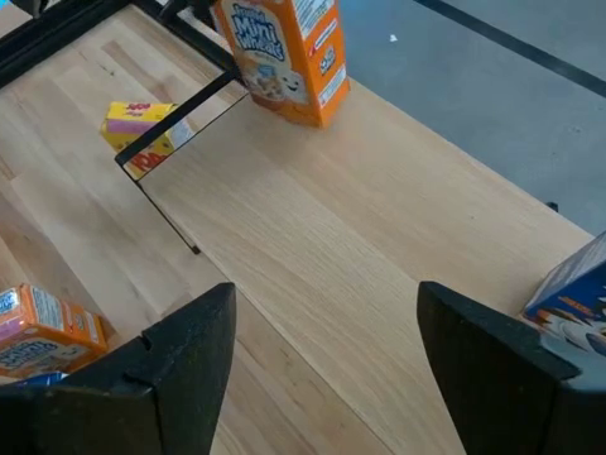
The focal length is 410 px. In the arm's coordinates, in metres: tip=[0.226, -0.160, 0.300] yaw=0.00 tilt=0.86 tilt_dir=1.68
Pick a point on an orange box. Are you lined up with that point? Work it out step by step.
Orange box: pixel (23, 335)
Spot straight below the gripper: (343, 384)
Gap right in the picture: about -0.255 m
Gap up in the picture: about 0.043 m
Picture right, in the arm's axes = (cos(yaw), sin(yaw)) = (cos(0.00), sin(0.00)) = (1.000, 0.000)
Picture up, in the arm's axes = (-sin(yaw), cos(yaw)) = (0.000, 1.000)
Move = gap right * picture right + gap up * picture up = -0.255 * (1.000, 0.000) + 0.043 * (0.000, 1.000) = (-0.255, 0.043) m
Target = tip + move = (0.226, -0.160) + (-0.255, 0.043) = (-0.029, -0.117) m
Distance to move = sqrt((-0.255)^2 + 0.043^2) = 0.259 m
Lined up (within 0.02 m)? 0.259 >= 0.02, so no
